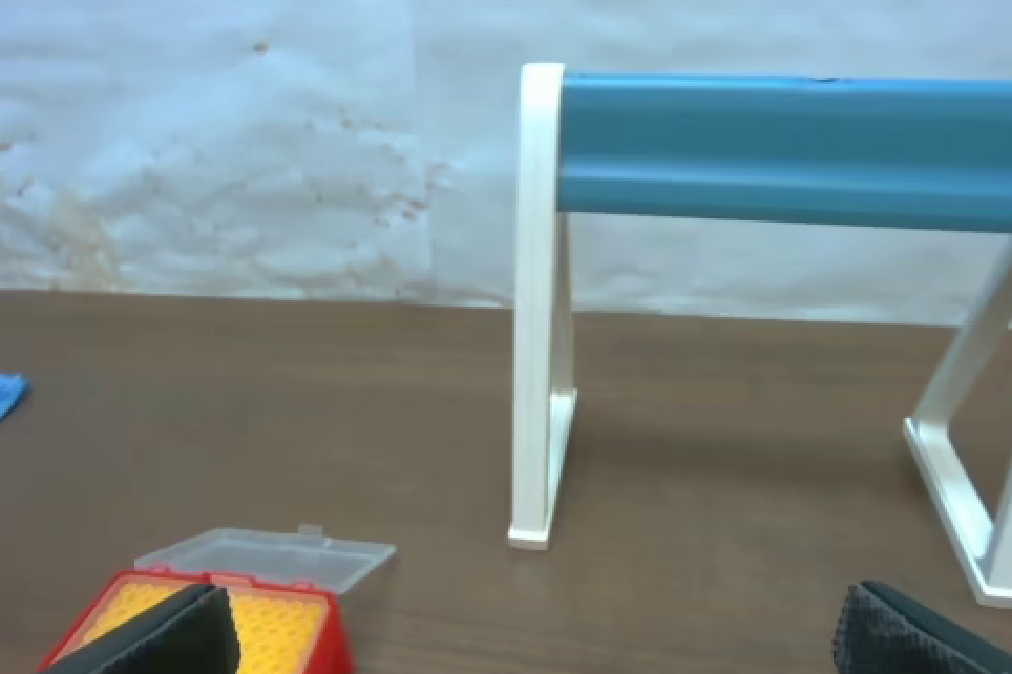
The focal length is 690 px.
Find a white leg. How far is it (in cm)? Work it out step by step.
Location: (544, 343)
Edges: (539, 549), (551, 64)
Size in the image = √((551 − 539)² + (549 − 64)²) = 485 px
True size ≈ 28.6 cm
Distance = focal length × true size / size in the image = 690 × 28.6 / 485 = 40.7 cm
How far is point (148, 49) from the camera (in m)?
0.626
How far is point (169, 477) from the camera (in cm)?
51.2
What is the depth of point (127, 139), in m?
0.674
